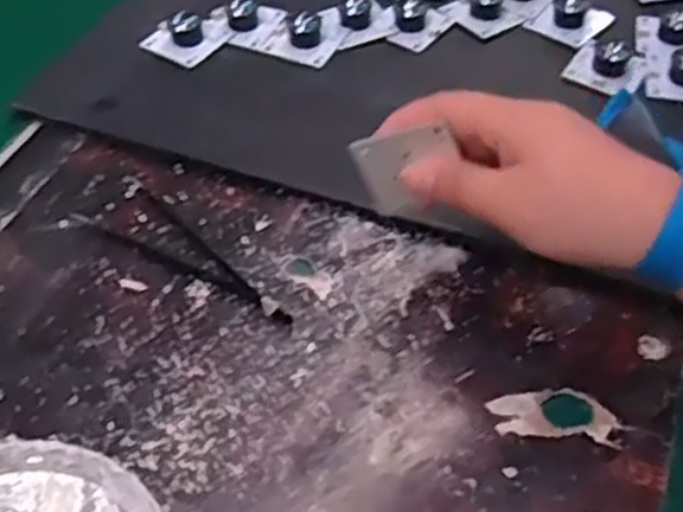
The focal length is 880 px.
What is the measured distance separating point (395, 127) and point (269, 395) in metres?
0.130

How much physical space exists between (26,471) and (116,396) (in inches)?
1.87

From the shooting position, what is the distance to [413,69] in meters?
0.538

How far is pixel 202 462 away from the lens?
14.44 inches

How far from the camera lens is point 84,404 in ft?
1.262

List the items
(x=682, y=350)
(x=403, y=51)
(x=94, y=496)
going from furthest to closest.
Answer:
(x=403, y=51)
(x=682, y=350)
(x=94, y=496)

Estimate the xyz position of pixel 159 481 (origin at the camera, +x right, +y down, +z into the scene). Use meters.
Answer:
(-0.074, 0.092, 0.360)

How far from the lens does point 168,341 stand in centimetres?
40.8

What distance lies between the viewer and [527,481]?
0.362m

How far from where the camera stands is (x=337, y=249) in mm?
443

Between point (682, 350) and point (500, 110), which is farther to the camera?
point (682, 350)

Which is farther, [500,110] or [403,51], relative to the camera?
[403,51]

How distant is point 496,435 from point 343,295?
10.0 cm

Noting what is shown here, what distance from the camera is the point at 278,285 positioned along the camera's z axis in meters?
0.429

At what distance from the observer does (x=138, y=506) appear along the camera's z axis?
34.7cm

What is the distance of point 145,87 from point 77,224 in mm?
107

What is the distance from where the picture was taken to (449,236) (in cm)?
44.7

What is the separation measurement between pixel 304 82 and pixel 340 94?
2.5 centimetres

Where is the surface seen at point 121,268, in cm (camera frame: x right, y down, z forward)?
(-10.9, 0.6, 43.5)

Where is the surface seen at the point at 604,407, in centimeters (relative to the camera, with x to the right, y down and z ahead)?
(11.4, 6.6, 38.2)

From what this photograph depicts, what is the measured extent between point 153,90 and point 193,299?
0.155 m

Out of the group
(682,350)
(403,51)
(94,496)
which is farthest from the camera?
(403,51)
